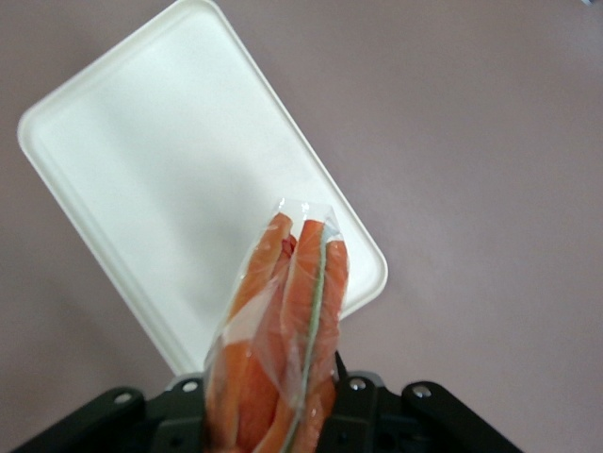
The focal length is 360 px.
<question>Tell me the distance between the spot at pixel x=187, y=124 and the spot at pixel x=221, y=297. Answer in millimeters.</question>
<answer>Approx. 196 millimeters.</answer>
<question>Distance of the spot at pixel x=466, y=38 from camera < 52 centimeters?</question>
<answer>Yes.</answer>
